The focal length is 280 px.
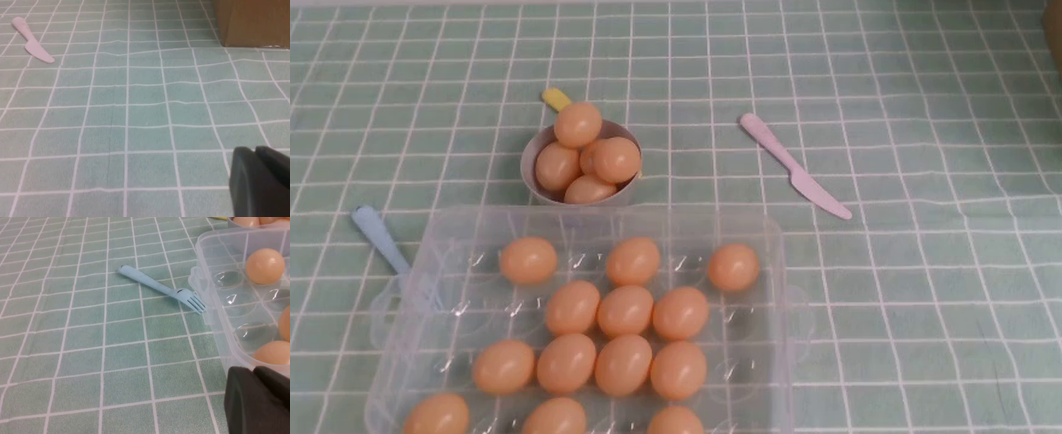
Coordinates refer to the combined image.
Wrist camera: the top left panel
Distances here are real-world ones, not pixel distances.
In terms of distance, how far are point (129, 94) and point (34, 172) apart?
0.14 m

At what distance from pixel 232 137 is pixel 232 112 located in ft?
0.13

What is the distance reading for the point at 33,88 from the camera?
0.37m

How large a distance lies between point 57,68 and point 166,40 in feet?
0.57

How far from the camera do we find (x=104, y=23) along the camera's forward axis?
507 mm

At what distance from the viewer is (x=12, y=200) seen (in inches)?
9.72

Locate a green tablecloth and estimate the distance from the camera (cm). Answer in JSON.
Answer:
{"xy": [137, 119], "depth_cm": 31.9}

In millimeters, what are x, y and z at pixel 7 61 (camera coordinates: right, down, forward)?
(-199, -69, 415)

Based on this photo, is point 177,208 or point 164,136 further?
point 164,136

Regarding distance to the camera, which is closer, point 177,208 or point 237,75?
point 177,208

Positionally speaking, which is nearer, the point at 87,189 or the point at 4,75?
the point at 87,189

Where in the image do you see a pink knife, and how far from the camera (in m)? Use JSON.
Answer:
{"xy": [32, 46], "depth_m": 0.444}

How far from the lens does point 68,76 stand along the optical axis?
0.38m

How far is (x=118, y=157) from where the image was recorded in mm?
280

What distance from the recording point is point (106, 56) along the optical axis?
1.377ft

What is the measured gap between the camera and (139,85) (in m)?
0.37

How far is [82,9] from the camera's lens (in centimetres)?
55.5

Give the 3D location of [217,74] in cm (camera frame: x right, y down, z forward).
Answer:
(9.7, -4.6, 38.3)

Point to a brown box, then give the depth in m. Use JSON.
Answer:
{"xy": [257, 20], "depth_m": 0.402}

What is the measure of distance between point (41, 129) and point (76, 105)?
0.163 ft
